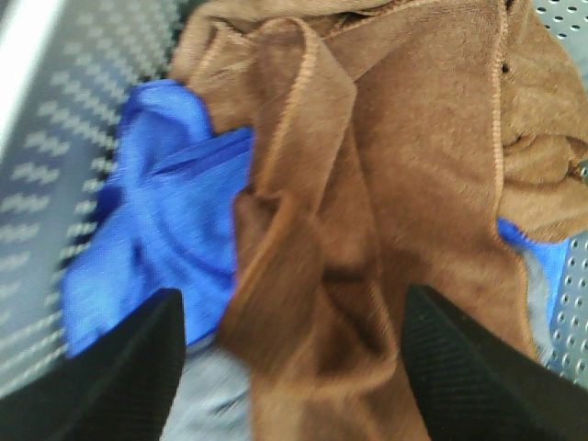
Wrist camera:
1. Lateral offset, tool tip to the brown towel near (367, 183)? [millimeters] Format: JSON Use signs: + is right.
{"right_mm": 38}
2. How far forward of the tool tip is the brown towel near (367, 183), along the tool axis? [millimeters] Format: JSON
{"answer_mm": 106}
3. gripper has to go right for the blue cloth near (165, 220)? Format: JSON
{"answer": false}
